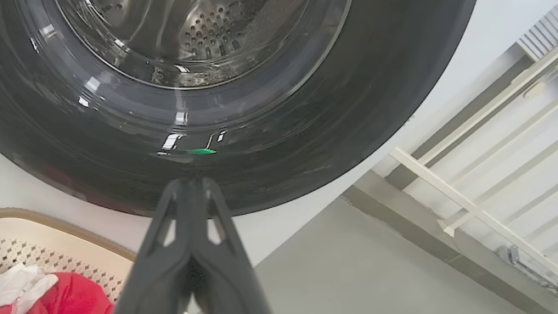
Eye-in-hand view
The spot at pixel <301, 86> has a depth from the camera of 0.402m.
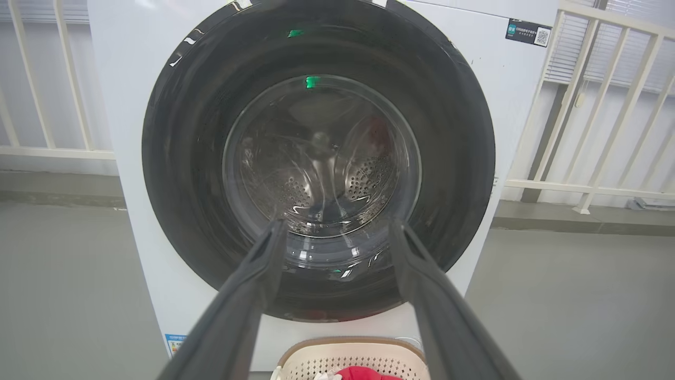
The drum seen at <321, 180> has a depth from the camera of 0.420m.
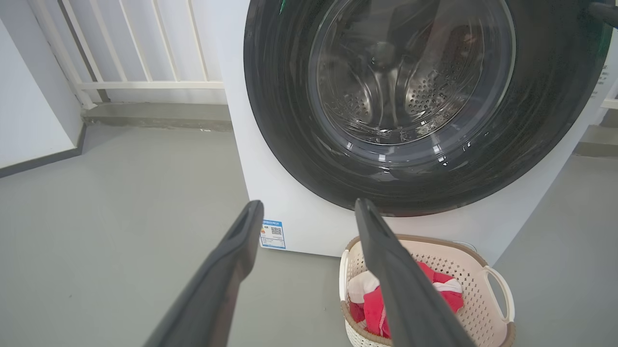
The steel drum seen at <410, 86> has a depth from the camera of 0.376m.
